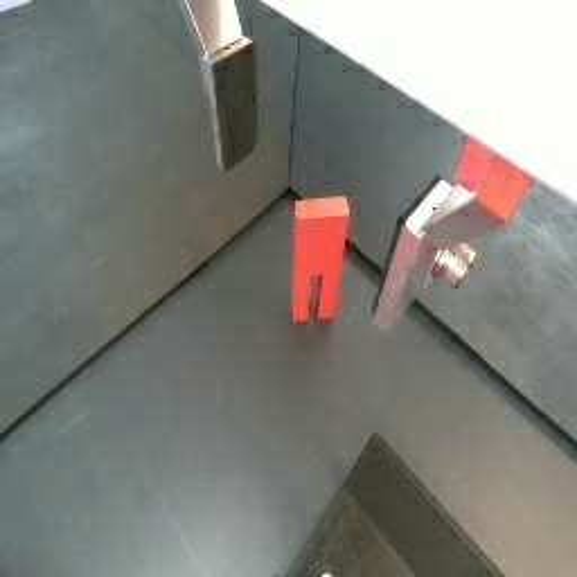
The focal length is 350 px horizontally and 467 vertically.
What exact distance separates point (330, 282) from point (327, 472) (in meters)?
0.116

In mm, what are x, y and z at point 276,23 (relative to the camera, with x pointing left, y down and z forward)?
(6, -223, 389)

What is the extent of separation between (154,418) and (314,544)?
147 mm

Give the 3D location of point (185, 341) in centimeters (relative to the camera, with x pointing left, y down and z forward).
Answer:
(8.8, 3.5, 32.5)

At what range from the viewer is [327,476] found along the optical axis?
0.271 meters

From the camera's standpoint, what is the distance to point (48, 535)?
0.251 metres

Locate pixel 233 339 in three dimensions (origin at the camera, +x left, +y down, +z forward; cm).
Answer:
(4.5, 3.3, 32.7)

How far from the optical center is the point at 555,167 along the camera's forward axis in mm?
63

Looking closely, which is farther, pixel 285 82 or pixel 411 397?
pixel 285 82

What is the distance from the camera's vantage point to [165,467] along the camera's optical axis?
0.897 feet

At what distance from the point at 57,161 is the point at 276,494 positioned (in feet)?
0.881

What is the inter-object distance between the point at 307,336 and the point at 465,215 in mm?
241

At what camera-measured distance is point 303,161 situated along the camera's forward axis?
401mm

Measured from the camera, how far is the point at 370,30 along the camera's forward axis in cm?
7.5

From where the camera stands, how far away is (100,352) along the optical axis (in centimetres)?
31.9

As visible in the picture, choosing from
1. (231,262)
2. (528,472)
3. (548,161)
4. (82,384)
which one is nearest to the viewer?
(548,161)

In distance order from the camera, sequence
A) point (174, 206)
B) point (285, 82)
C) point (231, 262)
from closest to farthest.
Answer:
point (174, 206) → point (231, 262) → point (285, 82)

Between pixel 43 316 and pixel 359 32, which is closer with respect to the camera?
pixel 359 32

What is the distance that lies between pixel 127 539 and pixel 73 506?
0.157ft

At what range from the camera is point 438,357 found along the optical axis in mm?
318

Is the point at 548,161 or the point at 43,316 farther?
the point at 43,316

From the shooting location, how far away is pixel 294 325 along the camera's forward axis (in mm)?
334

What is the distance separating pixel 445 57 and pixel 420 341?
284mm
